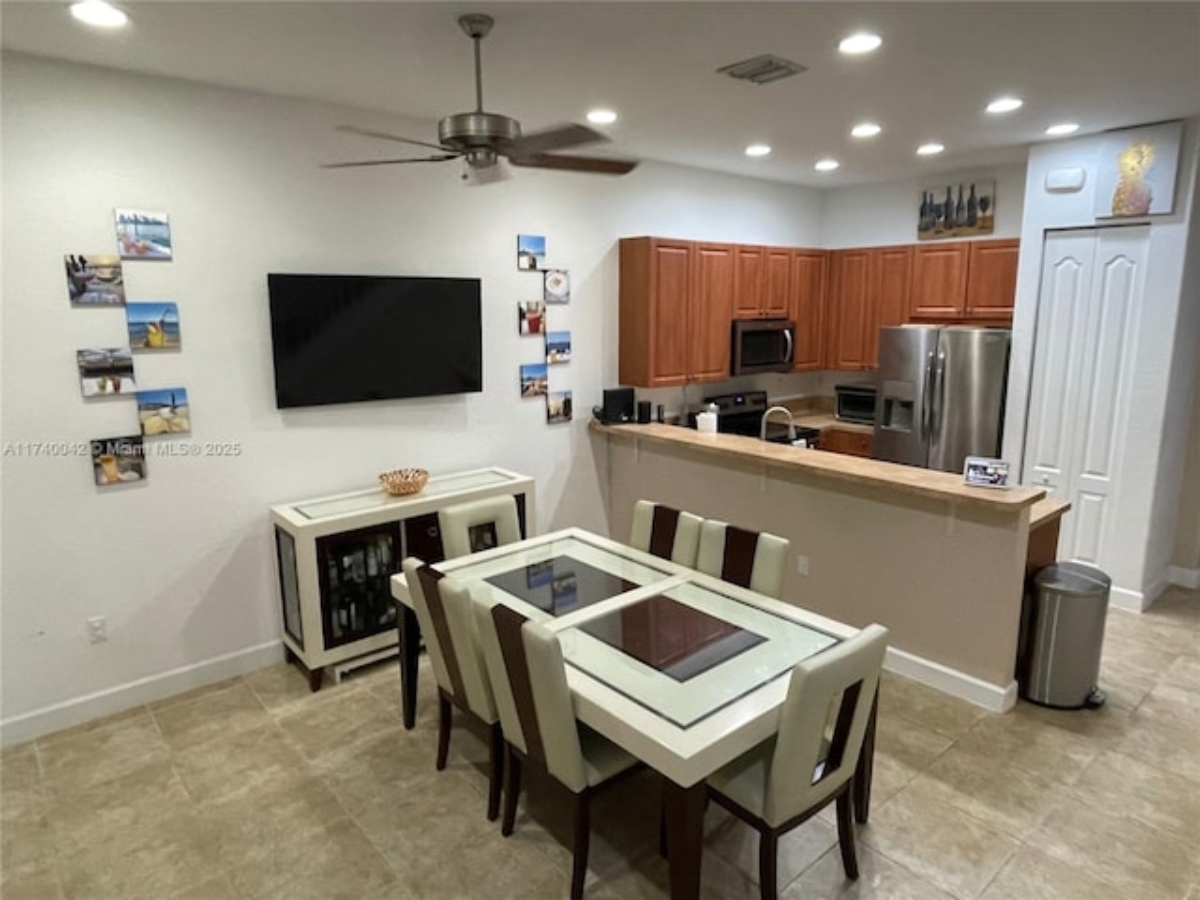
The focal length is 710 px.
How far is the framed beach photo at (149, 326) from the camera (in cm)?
324.8
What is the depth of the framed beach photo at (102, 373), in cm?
315.2
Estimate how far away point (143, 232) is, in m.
3.178
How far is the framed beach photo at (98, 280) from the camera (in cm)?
308.2
